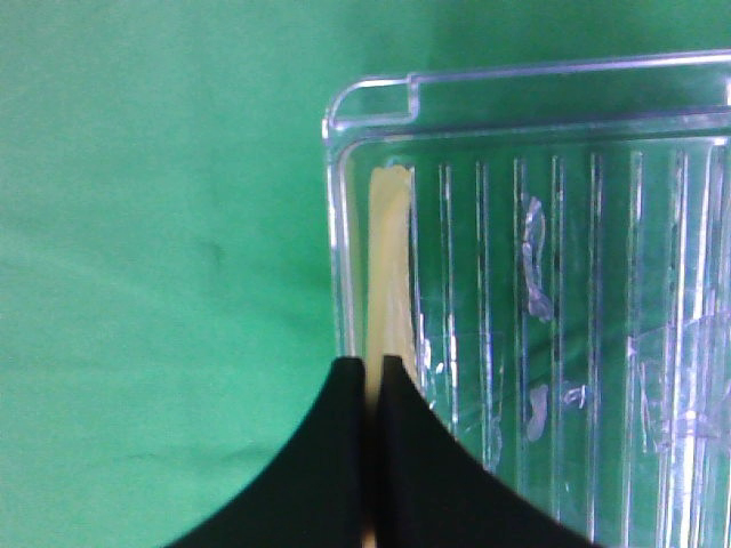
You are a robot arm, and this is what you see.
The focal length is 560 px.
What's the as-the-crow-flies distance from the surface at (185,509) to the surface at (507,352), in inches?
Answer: Around 5.0 in
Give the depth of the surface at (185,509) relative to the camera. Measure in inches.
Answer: Around 8.0 in
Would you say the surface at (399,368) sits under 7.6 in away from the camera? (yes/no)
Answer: Yes
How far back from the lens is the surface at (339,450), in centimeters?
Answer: Around 8.1 cm
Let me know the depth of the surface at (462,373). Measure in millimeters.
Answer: Around 183 mm
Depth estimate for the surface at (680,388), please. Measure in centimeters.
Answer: Around 17.6 cm
